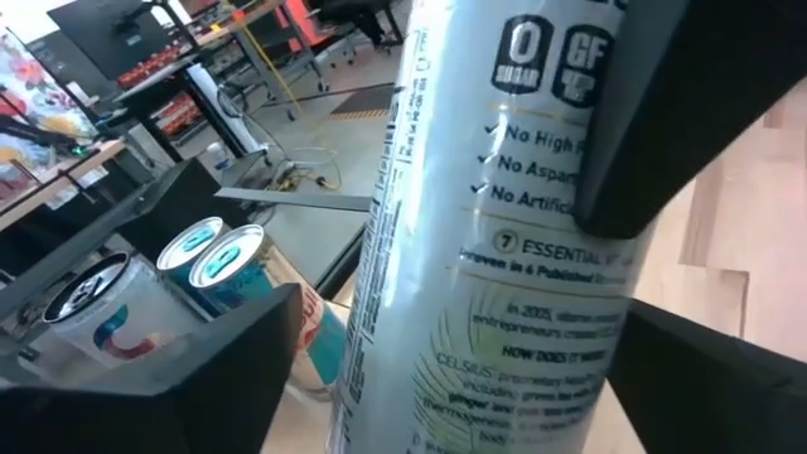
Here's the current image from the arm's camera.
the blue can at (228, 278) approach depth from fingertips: 11.0 cm
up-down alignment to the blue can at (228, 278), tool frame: Down by 4.8 cm
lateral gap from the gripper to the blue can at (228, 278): Left by 11.1 cm
